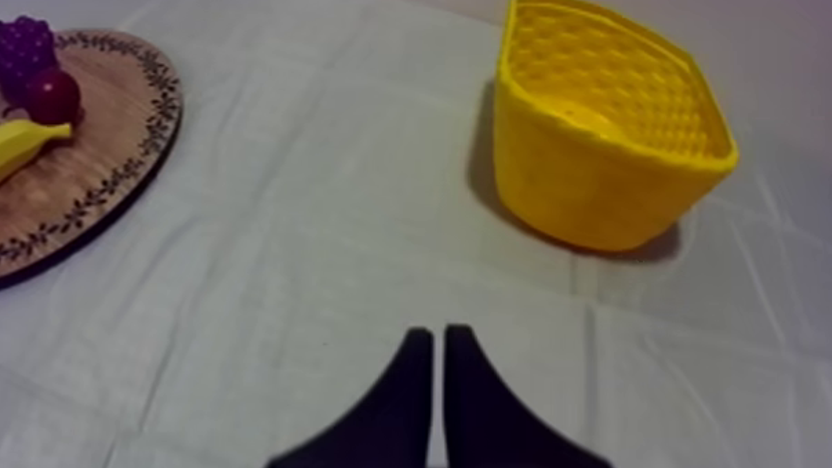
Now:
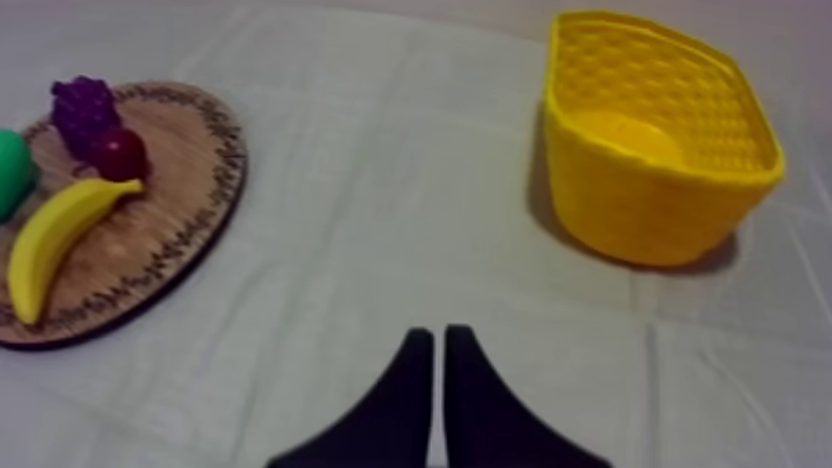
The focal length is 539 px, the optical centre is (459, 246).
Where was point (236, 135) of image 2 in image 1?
[174, 88]
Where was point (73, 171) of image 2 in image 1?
[3, 113]
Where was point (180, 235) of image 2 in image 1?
[105, 183]
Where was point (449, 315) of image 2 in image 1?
[379, 284]
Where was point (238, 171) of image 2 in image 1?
[171, 123]
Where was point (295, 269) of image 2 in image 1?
[222, 226]
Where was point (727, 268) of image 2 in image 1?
[669, 259]
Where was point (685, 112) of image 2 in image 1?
[635, 103]
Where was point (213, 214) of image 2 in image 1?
[141, 164]
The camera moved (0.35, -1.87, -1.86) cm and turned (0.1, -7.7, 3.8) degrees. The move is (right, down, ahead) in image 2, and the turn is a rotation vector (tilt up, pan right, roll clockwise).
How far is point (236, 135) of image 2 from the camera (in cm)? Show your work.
Same point in image 1: (174, 88)
Lens distortion: too large to triangulate
Depth by eye ~ 41.4 cm
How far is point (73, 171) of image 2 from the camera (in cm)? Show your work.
Same point in image 1: (3, 113)
Lens distortion: too large to triangulate
Depth by eye ~ 38.6 cm
